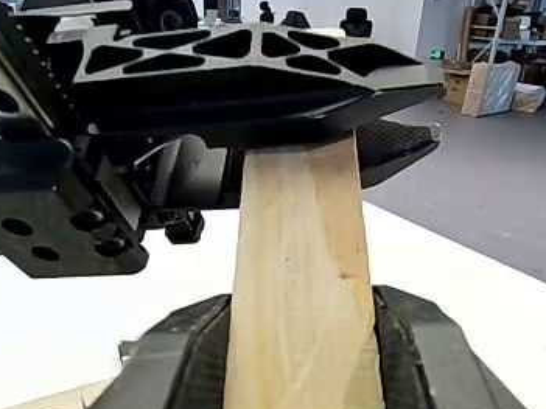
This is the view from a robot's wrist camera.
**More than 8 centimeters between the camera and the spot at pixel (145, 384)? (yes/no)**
No.

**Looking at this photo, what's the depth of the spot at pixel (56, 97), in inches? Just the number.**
4.4

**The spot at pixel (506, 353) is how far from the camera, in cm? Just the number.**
34.6

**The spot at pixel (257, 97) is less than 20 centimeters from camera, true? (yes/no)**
Yes.

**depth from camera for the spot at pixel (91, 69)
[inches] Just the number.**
4.8

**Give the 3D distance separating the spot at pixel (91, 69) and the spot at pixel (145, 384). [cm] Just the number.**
8.5

